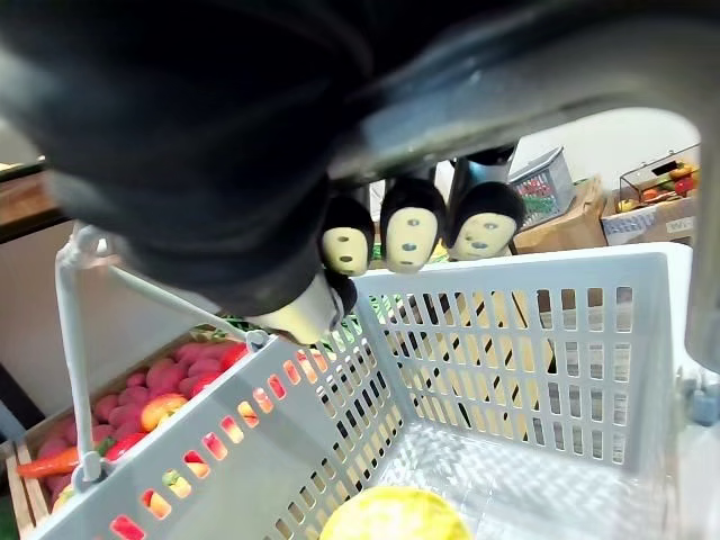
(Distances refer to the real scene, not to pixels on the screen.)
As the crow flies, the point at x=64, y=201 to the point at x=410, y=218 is 7 centimeters.
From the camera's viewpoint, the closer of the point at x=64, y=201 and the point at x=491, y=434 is the point at x=64, y=201.
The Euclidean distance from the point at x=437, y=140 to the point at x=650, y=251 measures 21 centimeters.
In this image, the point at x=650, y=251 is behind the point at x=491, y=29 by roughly 15 centimeters.
